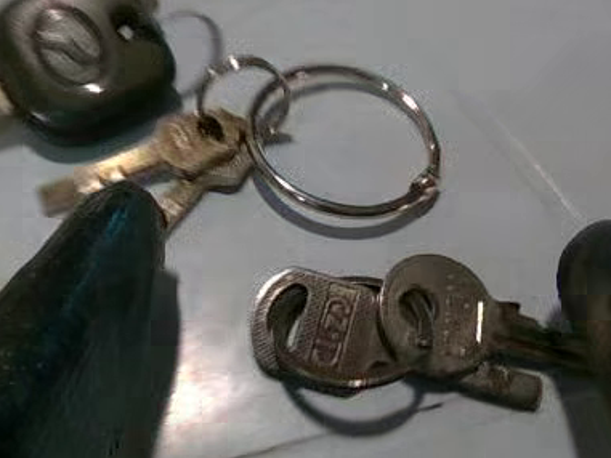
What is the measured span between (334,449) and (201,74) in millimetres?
82

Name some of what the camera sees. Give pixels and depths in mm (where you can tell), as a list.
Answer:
- black-headed key [76,50]: 121 mm
- bare ring [345,140]

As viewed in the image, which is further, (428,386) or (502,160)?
(502,160)

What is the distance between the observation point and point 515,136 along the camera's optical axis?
0.14m

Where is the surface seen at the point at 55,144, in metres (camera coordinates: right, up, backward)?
(-0.048, 0.016, -0.124)

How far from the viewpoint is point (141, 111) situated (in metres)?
0.13

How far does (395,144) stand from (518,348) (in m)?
0.05

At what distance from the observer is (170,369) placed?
0.10 meters

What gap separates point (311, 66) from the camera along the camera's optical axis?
0.14m

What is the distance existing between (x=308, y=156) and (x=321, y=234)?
18 mm

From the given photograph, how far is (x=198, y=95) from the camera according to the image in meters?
0.13

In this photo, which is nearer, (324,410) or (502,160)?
(324,410)

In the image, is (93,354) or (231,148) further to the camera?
(231,148)

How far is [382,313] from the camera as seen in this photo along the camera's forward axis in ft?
0.34

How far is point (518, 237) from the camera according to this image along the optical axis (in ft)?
0.41

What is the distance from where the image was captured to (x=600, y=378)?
0.09m

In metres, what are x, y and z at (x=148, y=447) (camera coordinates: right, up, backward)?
(-0.023, -0.033, -0.097)
